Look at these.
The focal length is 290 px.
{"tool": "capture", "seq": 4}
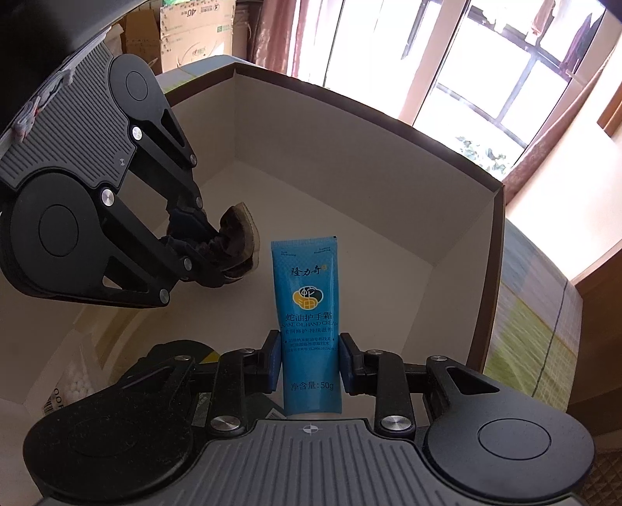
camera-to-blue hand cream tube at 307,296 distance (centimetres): 15.0
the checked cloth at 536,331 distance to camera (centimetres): 25.1
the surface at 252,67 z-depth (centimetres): 20.1
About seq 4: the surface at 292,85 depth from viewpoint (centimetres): 20.0
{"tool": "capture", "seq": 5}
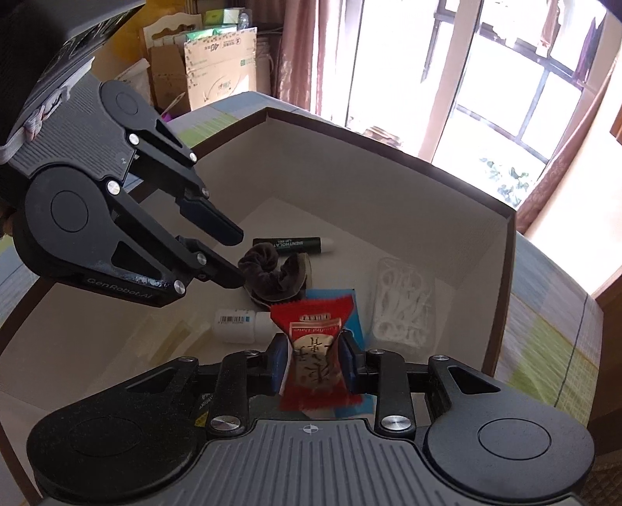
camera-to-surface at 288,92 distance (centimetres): 130.1
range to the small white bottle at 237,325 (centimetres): 22.3
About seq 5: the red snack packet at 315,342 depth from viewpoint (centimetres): 12.7
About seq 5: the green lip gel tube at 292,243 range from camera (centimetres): 28.4
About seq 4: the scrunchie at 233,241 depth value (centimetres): 18.1
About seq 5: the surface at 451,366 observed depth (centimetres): 8.1
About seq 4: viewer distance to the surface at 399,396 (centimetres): 6.9
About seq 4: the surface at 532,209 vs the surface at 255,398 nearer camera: surface at 255,398
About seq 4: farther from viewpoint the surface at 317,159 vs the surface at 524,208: surface at 524,208
